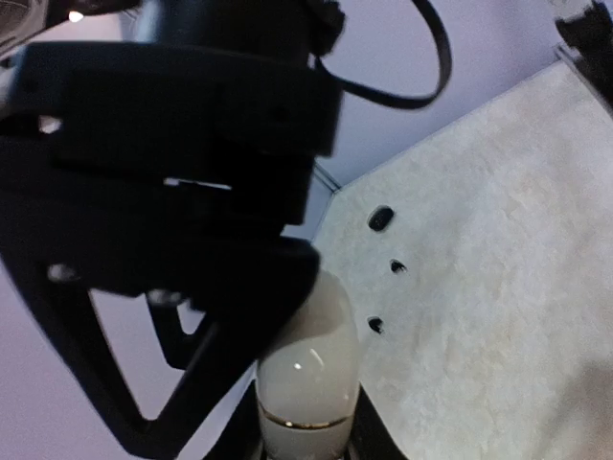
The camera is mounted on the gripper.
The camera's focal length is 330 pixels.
Quick one: depth of the surface at (556, 398)? Give it in m. Just the number.
0.192
For this image, determine the depth of the white pebble-like charging case near (308, 369). Give it in m. Just the number.
0.058
Tell me how far it is between the surface at (404, 233) and the white pebble-like charging case near (308, 369). Give it in m. Just the number.
0.518
In this picture, how far from the camera is the surface at (210, 440)? Give it in m. Just the number.
0.539
What's the camera depth reading for the surface at (425, 299)? Give it in m. Just the number.
0.408
